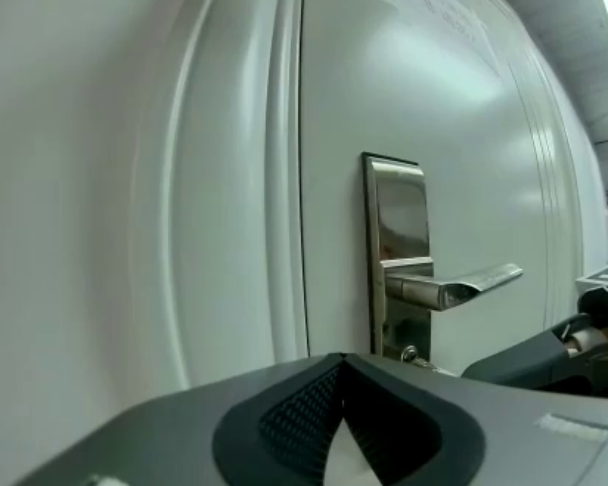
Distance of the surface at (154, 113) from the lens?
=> 5.0 inches
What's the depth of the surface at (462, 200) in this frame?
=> 9.0 inches
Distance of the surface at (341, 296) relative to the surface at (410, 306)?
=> 2.7 inches
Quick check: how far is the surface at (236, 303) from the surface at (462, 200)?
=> 10.5 inches
